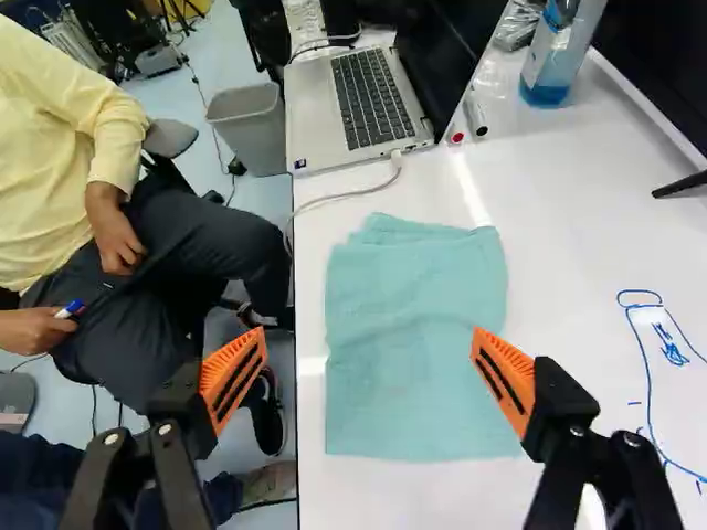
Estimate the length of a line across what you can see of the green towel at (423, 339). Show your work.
Physical span ≈ 23.7 cm
Edge pixels: (423, 224), (423, 460)
Apparent span = 460 - 224 = 236 px
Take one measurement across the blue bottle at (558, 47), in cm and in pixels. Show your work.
Physical span ≈ 7.1 cm
Edge pixels: (534, 38), (583, 58)
Apparent span = √((583 - 534)² + (58 - 38)²) = 53 px
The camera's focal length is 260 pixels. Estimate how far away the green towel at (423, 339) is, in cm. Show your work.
Depth = focal length · physical span / apparent span = 260 · 23.7 / 236 = 26.1 cm
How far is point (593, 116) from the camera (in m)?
0.381
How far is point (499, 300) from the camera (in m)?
0.258
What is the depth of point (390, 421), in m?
0.225
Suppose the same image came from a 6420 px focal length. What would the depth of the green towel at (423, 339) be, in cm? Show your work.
Depth = focal length · physical span / apparent span = 6420 · 23.7 / 236 = 644.7 cm
